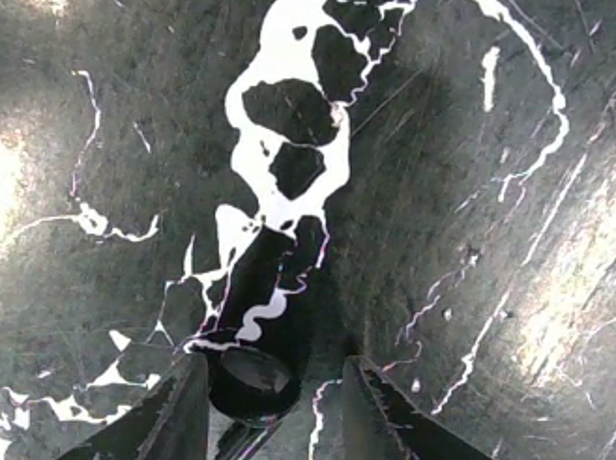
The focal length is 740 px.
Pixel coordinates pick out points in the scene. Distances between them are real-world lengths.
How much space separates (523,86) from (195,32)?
0.193 ft

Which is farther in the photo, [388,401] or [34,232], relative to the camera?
[34,232]

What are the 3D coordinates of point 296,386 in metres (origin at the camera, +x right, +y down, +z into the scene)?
(-0.002, 0.032, 0.150)

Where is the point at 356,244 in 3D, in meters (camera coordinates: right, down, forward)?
(0.009, 0.003, 0.142)

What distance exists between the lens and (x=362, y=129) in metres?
0.14

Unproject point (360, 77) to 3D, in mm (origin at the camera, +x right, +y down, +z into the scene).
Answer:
(9, -27, 132)

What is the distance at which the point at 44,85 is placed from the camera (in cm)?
13.2

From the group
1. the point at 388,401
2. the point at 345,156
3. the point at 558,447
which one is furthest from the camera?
the point at 558,447

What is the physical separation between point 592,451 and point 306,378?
65 mm

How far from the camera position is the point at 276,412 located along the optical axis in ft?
0.49

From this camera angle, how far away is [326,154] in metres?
0.14

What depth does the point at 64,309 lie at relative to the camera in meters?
0.14

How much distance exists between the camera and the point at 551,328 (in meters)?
0.15

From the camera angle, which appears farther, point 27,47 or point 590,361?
point 590,361

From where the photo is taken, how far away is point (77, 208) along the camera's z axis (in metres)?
0.14

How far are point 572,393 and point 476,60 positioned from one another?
0.237 feet

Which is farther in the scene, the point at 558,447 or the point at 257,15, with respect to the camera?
the point at 558,447

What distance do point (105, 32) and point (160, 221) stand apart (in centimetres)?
3.5

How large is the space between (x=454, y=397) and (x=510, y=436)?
0.02 meters

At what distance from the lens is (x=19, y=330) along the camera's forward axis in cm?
14.6

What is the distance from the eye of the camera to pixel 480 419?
0.508 feet

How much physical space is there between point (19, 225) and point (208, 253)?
0.04 meters

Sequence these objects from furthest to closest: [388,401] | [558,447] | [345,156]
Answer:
[558,447] > [345,156] > [388,401]
